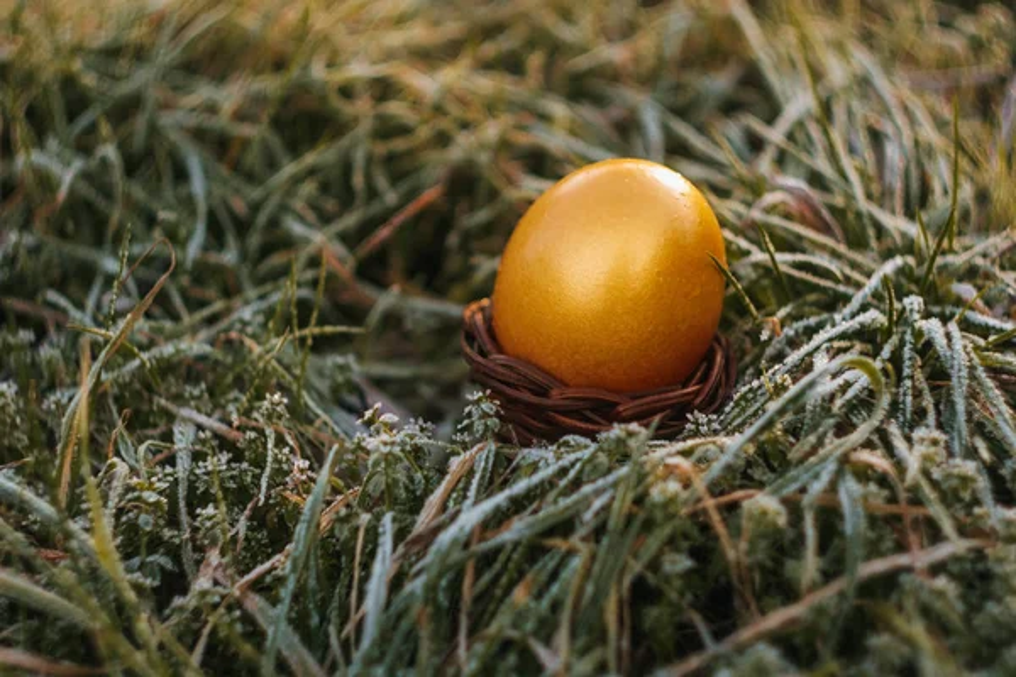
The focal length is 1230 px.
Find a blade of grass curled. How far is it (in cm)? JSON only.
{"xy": [99, 364], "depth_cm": 23.3}
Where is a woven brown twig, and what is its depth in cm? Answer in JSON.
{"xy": [585, 407], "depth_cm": 23.8}
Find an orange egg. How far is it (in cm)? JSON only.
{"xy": [613, 278], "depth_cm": 23.4}
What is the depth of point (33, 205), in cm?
31.6
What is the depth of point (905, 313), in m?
0.247
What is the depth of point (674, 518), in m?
0.205
